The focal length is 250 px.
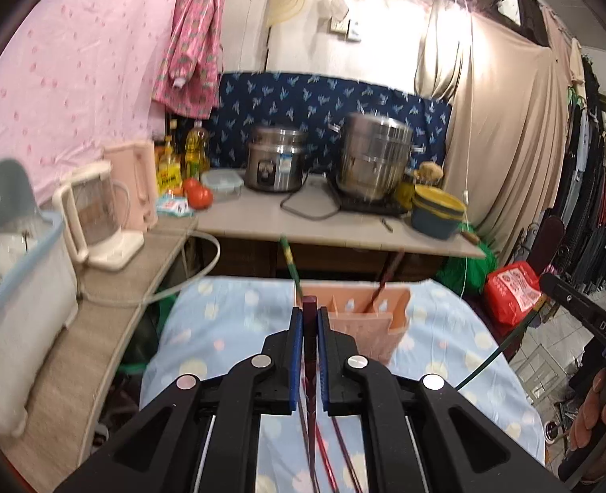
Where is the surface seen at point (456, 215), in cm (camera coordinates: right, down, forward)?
(55.3, -11.3, 75.5)

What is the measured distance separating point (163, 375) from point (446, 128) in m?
1.454

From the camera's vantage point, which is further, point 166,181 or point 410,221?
point 410,221

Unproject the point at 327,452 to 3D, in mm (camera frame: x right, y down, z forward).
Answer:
(32, 293, 256)

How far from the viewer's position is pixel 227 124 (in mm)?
1064

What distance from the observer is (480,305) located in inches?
36.83

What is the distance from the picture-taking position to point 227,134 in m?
1.100

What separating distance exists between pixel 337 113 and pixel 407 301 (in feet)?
3.243

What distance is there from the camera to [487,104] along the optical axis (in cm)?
79.8

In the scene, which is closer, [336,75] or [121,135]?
[121,135]

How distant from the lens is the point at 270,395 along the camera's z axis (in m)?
0.062

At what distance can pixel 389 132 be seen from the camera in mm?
751

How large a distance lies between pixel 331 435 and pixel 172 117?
128.4cm

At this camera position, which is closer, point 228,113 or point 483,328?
point 483,328

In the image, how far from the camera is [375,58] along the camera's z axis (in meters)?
0.973

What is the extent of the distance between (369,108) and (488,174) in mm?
718

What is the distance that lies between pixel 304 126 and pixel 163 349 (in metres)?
1.075

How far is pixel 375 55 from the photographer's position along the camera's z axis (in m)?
0.964

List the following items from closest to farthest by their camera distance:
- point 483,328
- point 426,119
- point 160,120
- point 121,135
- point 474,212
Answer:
point 483,328
point 121,135
point 160,120
point 426,119
point 474,212

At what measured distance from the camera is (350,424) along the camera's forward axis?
29.8 centimetres

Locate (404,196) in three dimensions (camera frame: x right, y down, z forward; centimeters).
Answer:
(45.5, -22.6, 101.8)

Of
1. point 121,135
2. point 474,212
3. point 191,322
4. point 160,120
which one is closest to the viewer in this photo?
point 191,322

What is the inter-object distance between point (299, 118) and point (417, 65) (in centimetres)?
76.8
